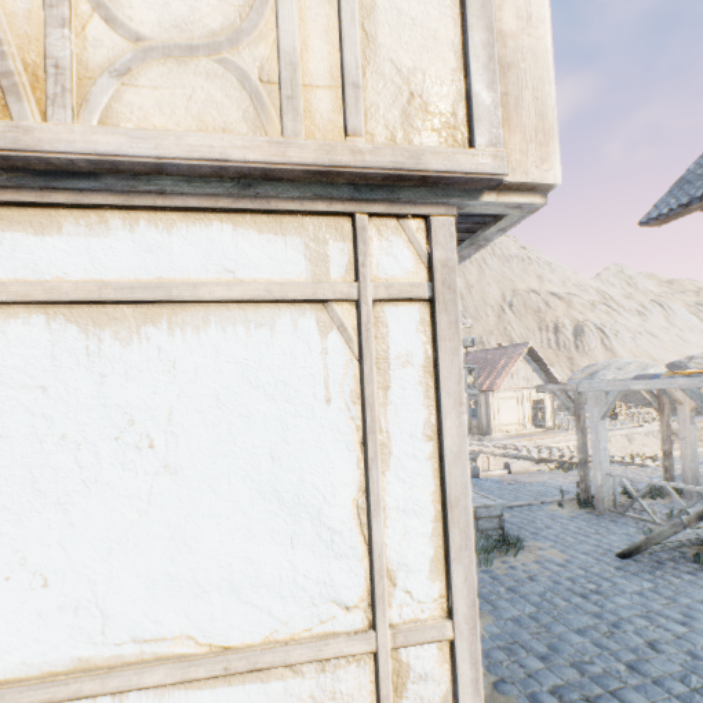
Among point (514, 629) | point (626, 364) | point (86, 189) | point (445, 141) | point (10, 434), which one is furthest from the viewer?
point (626, 364)

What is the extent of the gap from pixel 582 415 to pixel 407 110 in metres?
10.4

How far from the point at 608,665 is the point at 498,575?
2.39 metres

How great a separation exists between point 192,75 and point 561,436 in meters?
28.2

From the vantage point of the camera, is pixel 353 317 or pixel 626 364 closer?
pixel 353 317

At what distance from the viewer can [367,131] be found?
2277 mm

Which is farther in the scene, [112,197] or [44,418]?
[112,197]

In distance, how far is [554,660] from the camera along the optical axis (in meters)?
4.52

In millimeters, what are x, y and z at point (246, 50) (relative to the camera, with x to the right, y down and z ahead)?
(-506, -1424, 2197)

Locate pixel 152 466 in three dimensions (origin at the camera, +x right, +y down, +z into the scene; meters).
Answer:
(-0.96, 0.56, 2.07)

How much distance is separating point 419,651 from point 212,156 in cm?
265

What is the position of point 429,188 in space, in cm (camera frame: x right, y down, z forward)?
(41, -86, 242)

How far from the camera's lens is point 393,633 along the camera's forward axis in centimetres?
217

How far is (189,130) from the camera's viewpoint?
6.88 ft

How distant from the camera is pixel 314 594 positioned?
7.04 feet

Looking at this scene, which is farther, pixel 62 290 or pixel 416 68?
pixel 416 68

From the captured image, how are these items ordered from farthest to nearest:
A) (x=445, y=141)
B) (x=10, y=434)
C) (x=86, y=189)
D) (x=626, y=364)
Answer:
(x=626, y=364) → (x=445, y=141) → (x=86, y=189) → (x=10, y=434)

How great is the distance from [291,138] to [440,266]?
0.98 m

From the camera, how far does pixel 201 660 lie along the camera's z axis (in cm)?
198

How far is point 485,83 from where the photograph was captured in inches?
94.5

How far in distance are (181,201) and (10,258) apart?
821mm

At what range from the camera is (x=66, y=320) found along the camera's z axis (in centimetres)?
207

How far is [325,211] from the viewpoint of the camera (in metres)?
2.34
